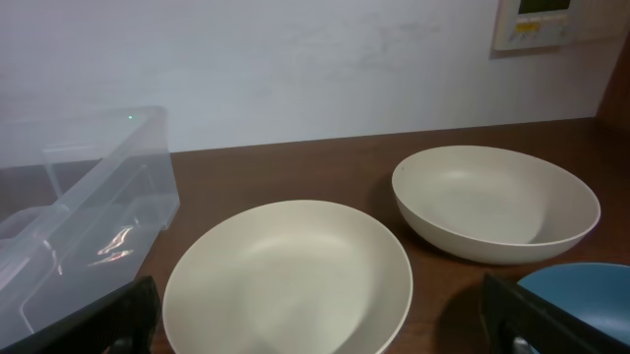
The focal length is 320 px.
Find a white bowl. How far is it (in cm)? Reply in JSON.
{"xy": [291, 284], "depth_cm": 31.0}
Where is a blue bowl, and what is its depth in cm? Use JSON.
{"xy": [585, 288], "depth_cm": 24.4}
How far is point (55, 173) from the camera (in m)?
0.44
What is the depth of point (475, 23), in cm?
54.3
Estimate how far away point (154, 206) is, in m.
0.40
